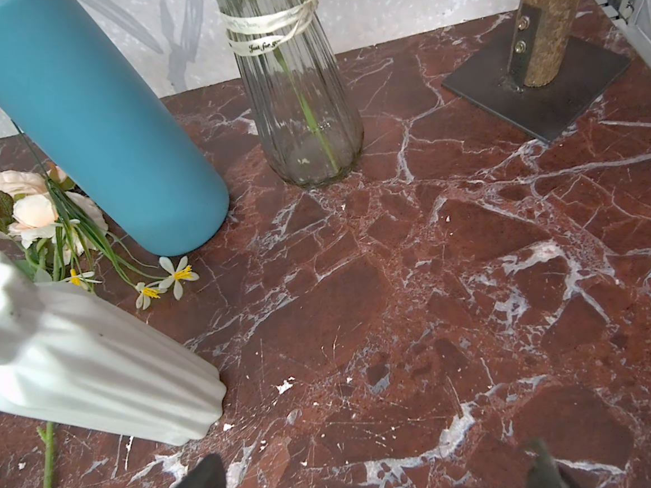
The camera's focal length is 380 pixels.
Which side should I shove the blue vase from, left or right, so it slides out of the frame across the closer side edge? Return JSON.
Answer:
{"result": "right"}
A person facing the same way as the camera: which side of the marble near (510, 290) is the blue vase on for them, right or left? Return JSON.
Answer:
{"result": "left"}
Would it be incorrect to say the marble sits farther from the lens than the blue vase? Return JSON.
Answer:
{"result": "no"}
Trimming the image upward from its lower edge, which of the marble or the blue vase is the first to be trimmed off? Return JSON.
Answer:
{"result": "the marble"}
With the picture turned half a revolution, where would the marble lie relative to the gripper, right or left? Return JSON.
Answer:
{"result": "left"}
In standard image coordinates, where y grows downward, which of the marble or the blue vase has the smaller y value? Return JSON.
Answer:
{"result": "the blue vase"}
